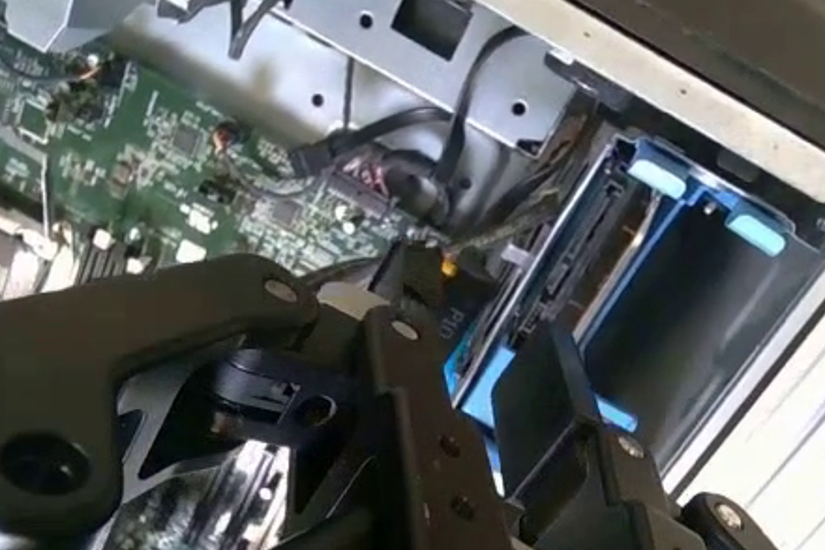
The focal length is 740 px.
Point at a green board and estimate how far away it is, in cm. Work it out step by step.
Position in the image: (132, 164)
Edges: (93, 228), (157, 72)
Size in the image = sqrt((157 - 93)^2 + (228 - 72)^2) = 169 px
Actual size: about 8.7 cm
Depth = focal length * actual size / size in the image = 740 * 8.7 / 169 = 38.1 cm
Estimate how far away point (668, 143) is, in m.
0.209
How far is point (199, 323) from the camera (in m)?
0.092
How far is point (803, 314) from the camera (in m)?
0.204
